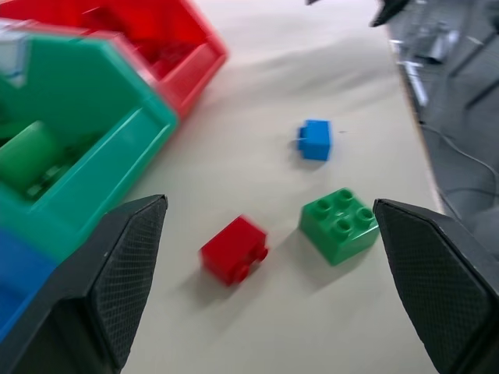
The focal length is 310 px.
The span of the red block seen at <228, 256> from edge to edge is 3 centimetres.
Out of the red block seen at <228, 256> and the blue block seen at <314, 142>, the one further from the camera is the blue block.
